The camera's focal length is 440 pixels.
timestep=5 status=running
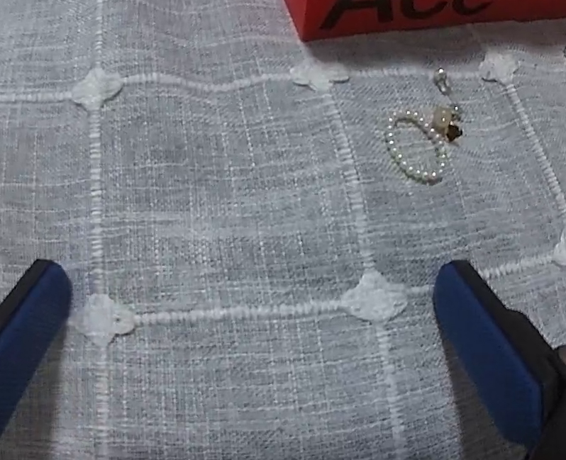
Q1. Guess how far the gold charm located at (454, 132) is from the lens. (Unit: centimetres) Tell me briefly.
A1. Close to 12.7 cm.

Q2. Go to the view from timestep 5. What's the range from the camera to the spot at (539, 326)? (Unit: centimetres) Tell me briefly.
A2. Estimated at 10.7 cm.

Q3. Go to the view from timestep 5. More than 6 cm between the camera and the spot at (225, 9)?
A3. Yes

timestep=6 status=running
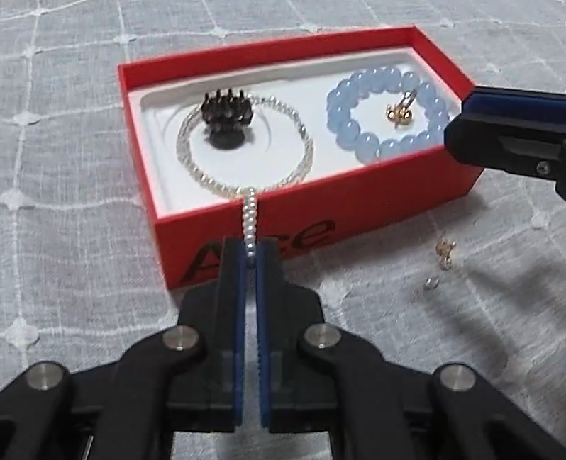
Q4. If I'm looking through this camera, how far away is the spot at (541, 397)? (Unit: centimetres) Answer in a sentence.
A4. That's 17.6 cm.

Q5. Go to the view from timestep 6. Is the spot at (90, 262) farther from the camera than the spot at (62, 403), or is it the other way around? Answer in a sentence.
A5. It would be the spot at (90, 262).

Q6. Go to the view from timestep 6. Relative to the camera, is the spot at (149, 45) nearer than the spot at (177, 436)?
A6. No

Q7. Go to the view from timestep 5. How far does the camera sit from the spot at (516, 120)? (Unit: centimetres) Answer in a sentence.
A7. It's roughly 13.0 cm from the lens.

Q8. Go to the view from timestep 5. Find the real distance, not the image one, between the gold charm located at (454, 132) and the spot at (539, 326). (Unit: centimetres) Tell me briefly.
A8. 6.5 cm

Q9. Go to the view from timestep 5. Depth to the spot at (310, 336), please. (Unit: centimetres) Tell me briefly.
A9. Maybe 10.4 cm.

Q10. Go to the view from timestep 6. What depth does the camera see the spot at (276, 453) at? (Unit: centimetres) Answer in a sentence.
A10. The camera is 15.8 cm from the spot at (276, 453).

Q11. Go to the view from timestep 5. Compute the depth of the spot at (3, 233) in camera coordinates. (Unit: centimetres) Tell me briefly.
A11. Looks like 10.5 cm.

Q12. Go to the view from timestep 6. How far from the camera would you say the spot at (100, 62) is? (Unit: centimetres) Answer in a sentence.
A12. It's roughly 26.0 cm from the lens.

